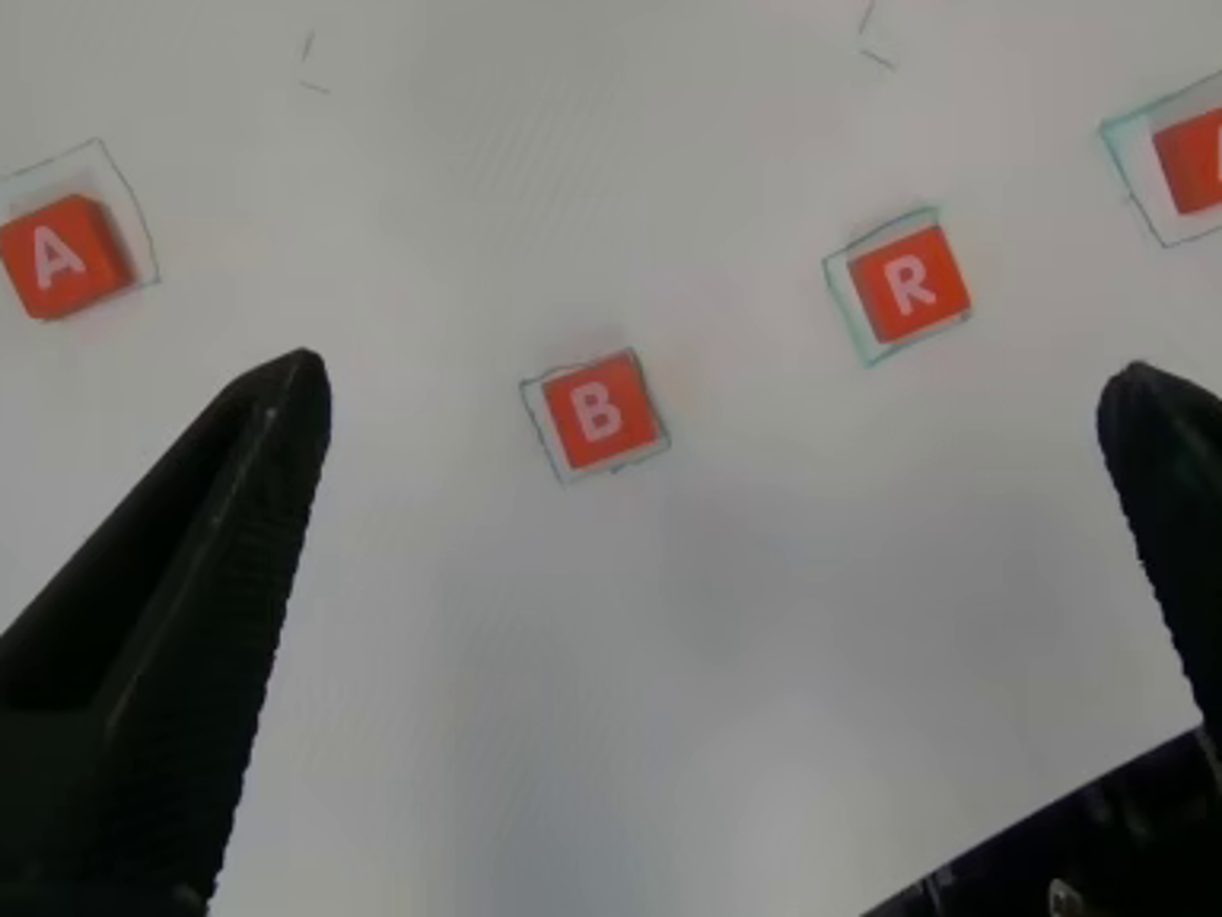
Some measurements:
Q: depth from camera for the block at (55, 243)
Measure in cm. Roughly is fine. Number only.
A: 32
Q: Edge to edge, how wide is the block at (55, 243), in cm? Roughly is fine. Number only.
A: 3
